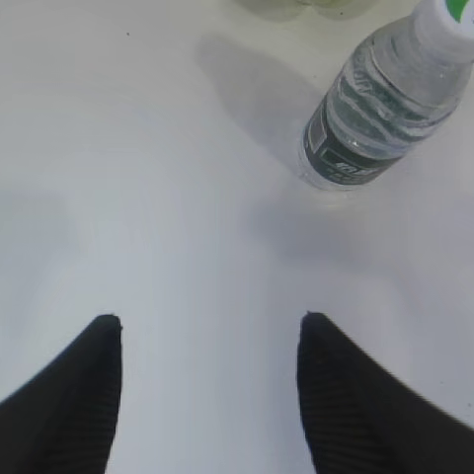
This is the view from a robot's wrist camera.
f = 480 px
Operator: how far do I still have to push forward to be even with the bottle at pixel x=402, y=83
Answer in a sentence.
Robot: Measured along the approach axis, the fingertips are short of the bottle at pixel x=402, y=83 by 125mm.
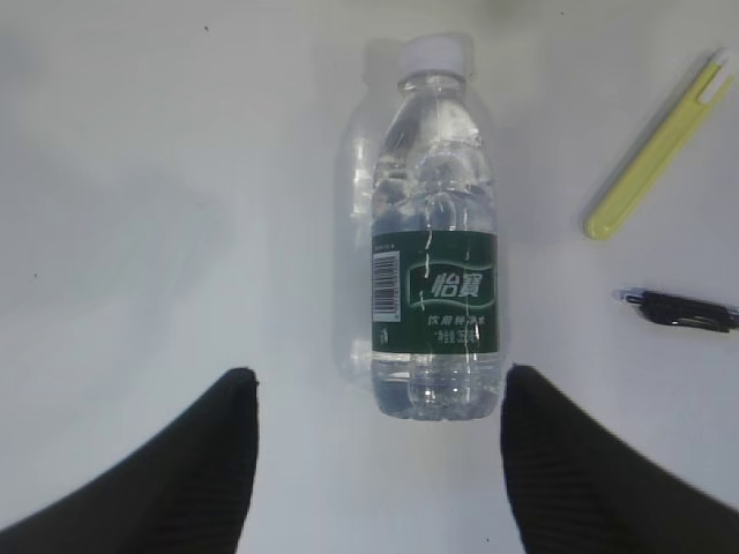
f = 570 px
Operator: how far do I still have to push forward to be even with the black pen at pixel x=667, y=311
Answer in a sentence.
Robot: Measured along the approach axis, the fingertips are short of the black pen at pixel x=667, y=311 by 173mm.
